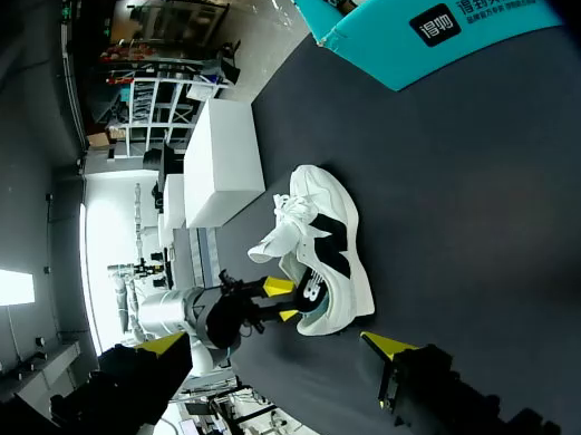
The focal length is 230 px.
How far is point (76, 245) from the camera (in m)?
3.426
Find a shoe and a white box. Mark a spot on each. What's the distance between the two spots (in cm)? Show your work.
Shoe: at (311, 239), depth ≈ 33.9 cm
White box: at (222, 163), depth ≈ 53.9 cm
Offset in the image plane ≈ 27.0 cm
Depth offset = 53.9 - 33.9 = 20.0 cm
Straight-line distance = √(offset in the image plane² + depth offset²) = √(27.0² + 20.0²) = 33.6 cm
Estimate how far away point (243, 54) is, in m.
2.275
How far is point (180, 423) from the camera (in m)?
3.886
